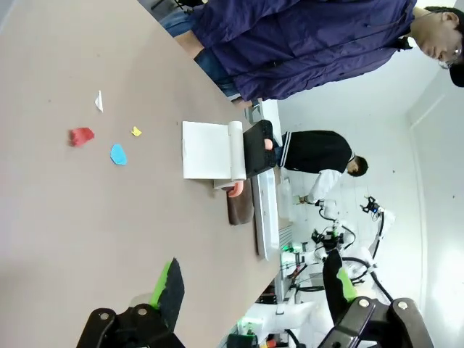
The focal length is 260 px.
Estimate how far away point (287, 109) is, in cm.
399.8
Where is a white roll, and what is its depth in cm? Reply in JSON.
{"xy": [235, 128], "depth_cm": 46.7}
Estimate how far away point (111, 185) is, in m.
0.27
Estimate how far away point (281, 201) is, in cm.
254.4
